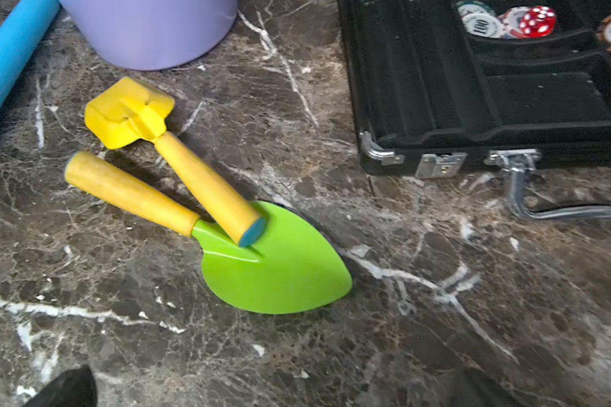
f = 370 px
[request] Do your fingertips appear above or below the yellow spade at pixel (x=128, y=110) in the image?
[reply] below
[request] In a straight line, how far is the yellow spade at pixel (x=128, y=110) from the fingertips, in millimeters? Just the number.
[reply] 252
